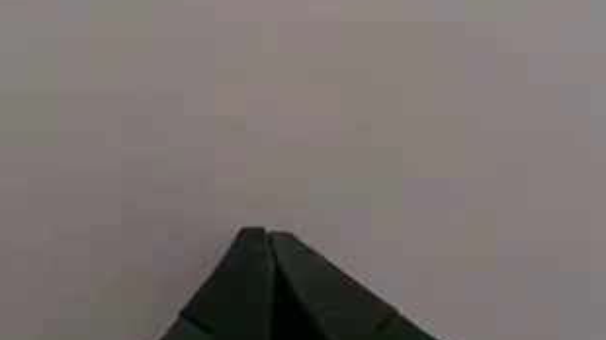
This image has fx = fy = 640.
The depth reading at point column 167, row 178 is 104 mm.
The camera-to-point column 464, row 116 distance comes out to 118 mm.
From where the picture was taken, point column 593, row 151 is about 122 mm away.
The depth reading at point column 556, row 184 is 119 mm.
